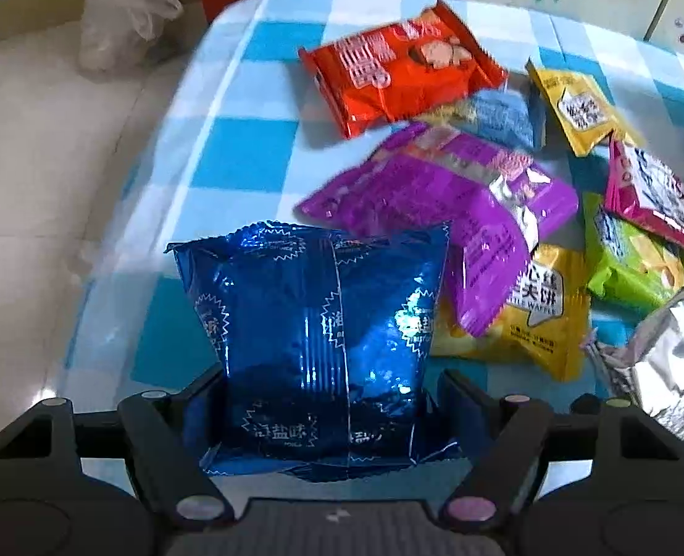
Operator: The spot at x=378, y=317 is how far from the camera?
Robot: 4.7 in
Operator: Looking at this photo, what's the depth of the spot at x=152, y=197?
Robot: 9.4 in
Operator: If I'm looking through this camera, how far away is the spot at x=405, y=285?
Robot: 4.9 in
Operator: How far off is the spot at x=405, y=285 from the spot at x=376, y=155?
Robot: 5.1 in
Operator: Is it the spot at x=376, y=155 or the spot at x=645, y=95 that's farther from the camera?
Robot: the spot at x=645, y=95
